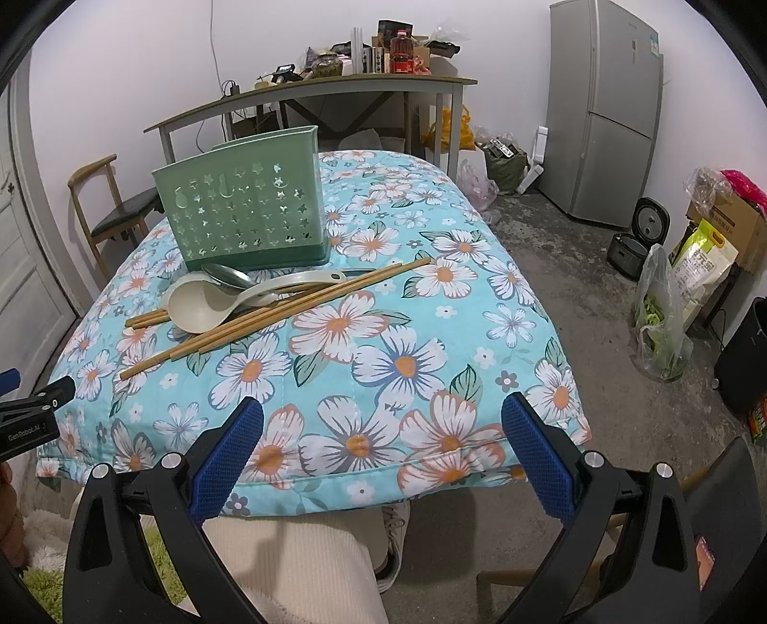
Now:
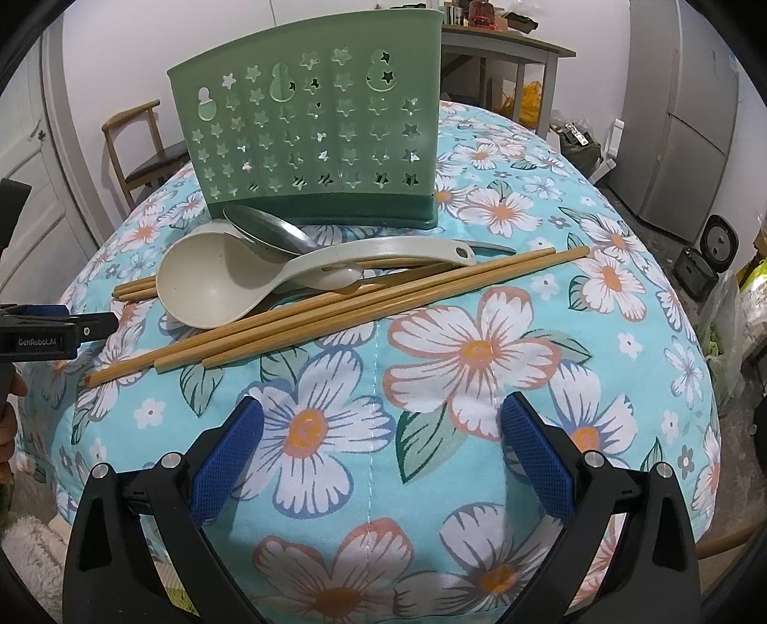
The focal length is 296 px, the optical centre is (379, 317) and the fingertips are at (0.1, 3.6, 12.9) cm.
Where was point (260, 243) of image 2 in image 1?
[224, 284]
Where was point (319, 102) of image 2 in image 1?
[248, 197]
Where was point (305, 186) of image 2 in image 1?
[246, 247]
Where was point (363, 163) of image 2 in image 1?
[277, 230]
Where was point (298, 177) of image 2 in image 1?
[242, 242]
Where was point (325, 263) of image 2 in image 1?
[259, 292]
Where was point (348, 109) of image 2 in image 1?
[265, 199]
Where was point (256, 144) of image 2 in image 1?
[214, 223]
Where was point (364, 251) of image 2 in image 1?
[279, 283]
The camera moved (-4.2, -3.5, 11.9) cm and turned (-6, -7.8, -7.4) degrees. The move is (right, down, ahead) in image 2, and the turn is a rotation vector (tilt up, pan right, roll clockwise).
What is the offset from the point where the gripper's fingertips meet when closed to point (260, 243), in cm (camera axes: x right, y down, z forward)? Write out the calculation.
In image 1: (224, 284)
Lens distortion: too large to triangulate
Depth ~ 15.4 cm
Right of the camera ~ -6.8 cm
Down from the camera ~ -4.2 cm
Offset = (right, down, depth) - fingertips = (-6.8, -4.2, 15.4) - (0.1, 3.6, 12.9) = (-6.9, -7.8, 2.5) cm
Is that point where the fingertips would close? no
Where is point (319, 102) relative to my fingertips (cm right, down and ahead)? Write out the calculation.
In image 1: (248, 197)
Lens distortion: too large to triangulate
Depth ~ 13.8 cm
Right of the camera ~ -3.6 cm
Down from the camera ~ -12.6 cm
Offset = (right, down, depth) - fingertips = (-3.6, -12.6, 13.8) - (0.1, 3.6, 12.9) = (-3.7, -16.2, 0.9) cm
Is that point where the fingertips would close? no
